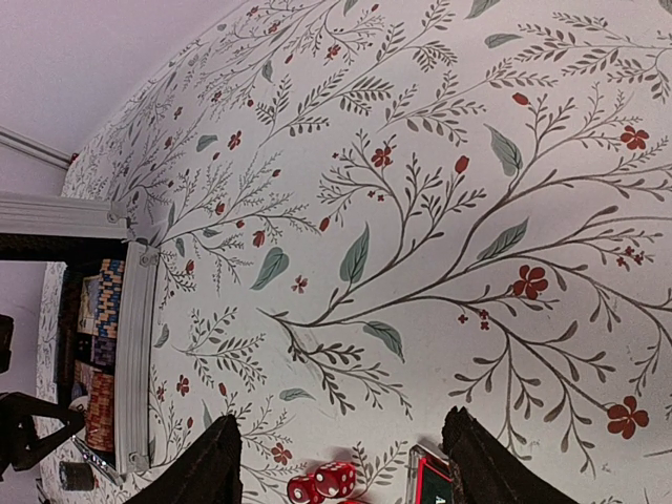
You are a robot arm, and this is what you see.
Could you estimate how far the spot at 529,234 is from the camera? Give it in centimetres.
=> 14.6
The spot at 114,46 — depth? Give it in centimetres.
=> 42.2
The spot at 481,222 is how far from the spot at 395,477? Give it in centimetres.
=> 13.0
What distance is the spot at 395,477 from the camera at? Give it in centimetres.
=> 14.8
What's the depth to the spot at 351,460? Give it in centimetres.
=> 16.3
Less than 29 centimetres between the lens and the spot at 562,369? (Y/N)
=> Y
